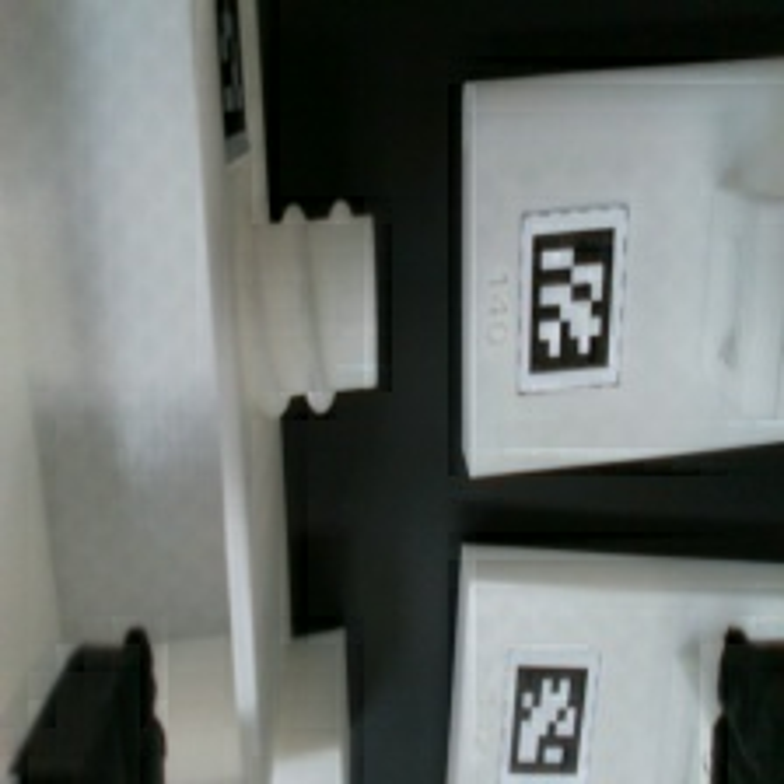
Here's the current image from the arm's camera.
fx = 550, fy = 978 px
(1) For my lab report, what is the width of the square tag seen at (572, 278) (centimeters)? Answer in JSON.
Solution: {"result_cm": 2.4}
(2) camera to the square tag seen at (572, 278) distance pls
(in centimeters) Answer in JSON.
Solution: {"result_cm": 13.3}
